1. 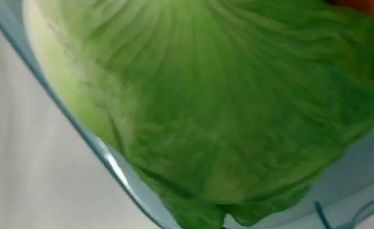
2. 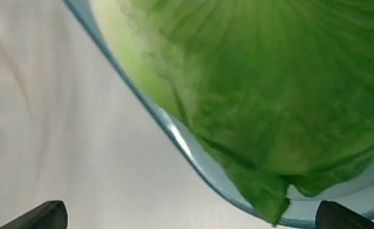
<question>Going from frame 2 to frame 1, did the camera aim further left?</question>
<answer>No</answer>
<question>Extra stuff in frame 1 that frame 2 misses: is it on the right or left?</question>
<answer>Right</answer>
